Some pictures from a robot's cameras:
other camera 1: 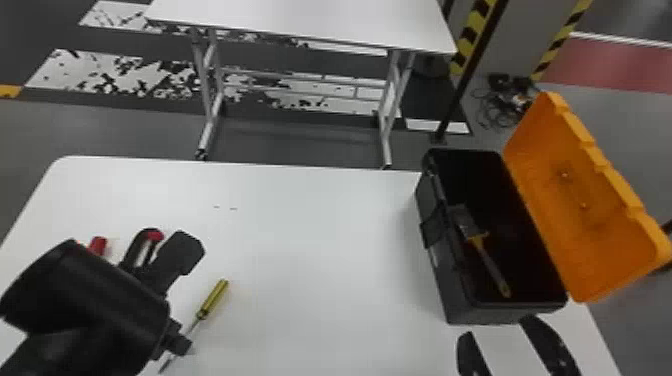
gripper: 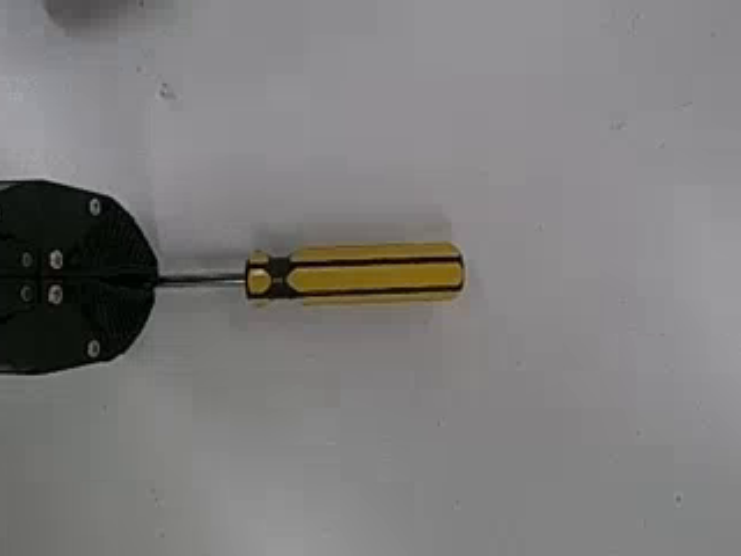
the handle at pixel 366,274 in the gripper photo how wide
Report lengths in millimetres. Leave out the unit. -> 19
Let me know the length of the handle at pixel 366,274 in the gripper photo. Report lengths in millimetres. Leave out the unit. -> 75
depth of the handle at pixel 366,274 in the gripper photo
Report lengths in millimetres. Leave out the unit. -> 171
